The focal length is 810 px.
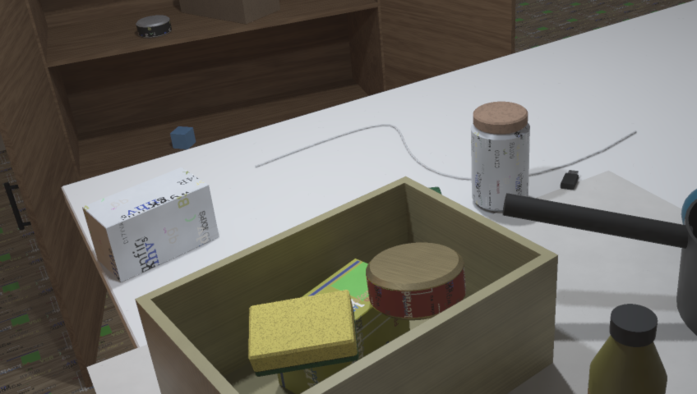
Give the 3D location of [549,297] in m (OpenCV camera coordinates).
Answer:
(0.174, 0.087, 0.699)

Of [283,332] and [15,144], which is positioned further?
[15,144]

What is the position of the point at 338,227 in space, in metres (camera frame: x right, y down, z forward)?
(-0.010, 0.030, 0.782)

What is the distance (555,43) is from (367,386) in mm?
1031

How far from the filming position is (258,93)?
2.455m

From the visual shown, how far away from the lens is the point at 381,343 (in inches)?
29.13

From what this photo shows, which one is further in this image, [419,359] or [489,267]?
[489,267]

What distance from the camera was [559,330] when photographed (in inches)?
30.72

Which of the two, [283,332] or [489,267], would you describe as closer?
[283,332]

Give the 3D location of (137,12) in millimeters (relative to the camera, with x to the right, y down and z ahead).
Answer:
(-584, -511, 2232)

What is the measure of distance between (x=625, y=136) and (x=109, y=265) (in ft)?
2.308

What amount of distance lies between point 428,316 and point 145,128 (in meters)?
1.812

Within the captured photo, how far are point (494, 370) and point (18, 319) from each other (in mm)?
1770

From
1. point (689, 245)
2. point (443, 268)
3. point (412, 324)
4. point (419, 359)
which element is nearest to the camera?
point (419, 359)

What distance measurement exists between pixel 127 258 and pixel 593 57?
0.877 m

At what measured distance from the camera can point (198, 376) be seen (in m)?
0.606

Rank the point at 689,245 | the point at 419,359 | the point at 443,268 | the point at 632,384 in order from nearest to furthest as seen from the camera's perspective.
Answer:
the point at 632,384, the point at 419,359, the point at 443,268, the point at 689,245

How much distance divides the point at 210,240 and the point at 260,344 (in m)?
0.352

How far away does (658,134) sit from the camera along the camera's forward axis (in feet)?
3.676

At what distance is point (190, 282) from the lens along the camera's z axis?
699mm

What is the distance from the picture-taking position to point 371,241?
0.817m

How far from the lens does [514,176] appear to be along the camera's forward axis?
0.949 metres

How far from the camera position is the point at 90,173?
83.02 inches
